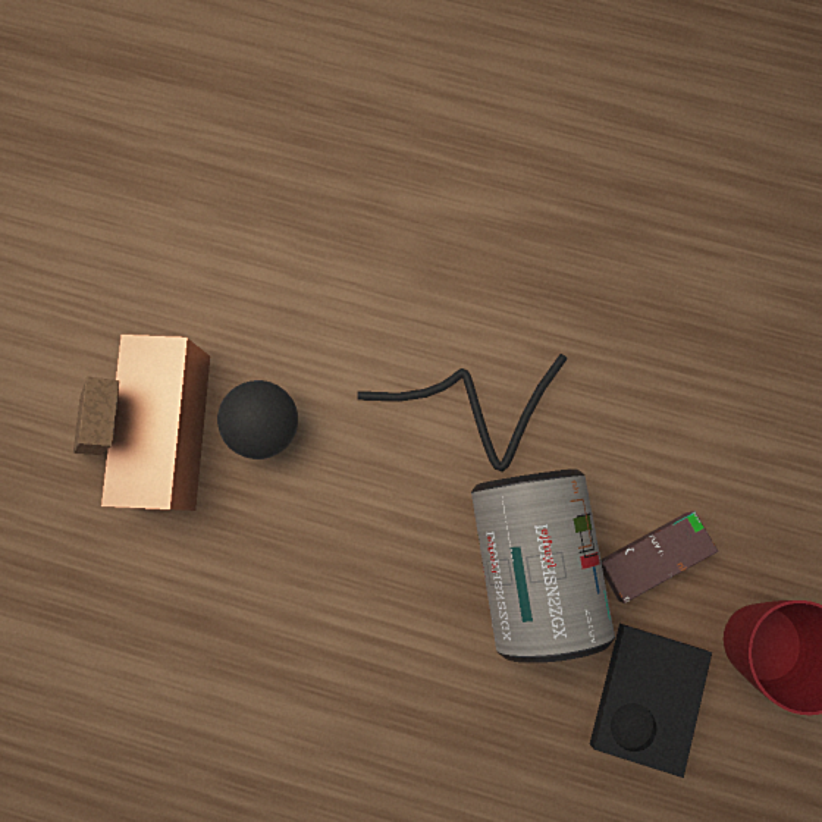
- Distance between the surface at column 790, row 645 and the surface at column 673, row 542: 0.11 meters
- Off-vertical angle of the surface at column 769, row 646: 90 degrees
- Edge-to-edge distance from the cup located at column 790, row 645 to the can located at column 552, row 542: 0.08 meters
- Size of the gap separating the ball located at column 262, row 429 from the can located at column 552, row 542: 0.12 meters
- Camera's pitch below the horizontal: 81 degrees
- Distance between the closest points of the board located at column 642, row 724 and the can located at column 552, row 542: 0.02 meters
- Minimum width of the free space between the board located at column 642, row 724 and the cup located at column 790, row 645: 0.01 meters
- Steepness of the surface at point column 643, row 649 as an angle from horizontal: 0 degrees
